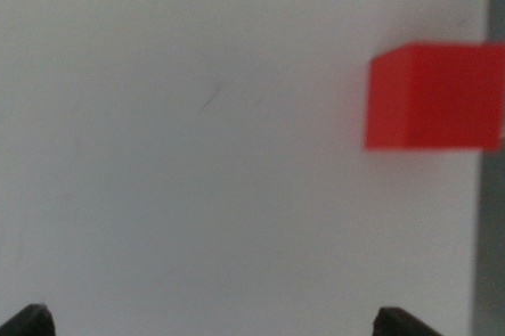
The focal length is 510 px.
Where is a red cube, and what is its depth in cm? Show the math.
Pixel: (437, 96)
Edges: (437, 42), (437, 149)
Span in the image = 149 - 42 = 107 px
Actual span ≈ 5.2 cm
Depth = focal length · actual span / span in the image = 510 · 5.2 / 107 = 24.8 cm
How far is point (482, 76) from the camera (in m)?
0.249
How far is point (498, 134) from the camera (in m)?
0.252
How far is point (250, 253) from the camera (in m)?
0.313
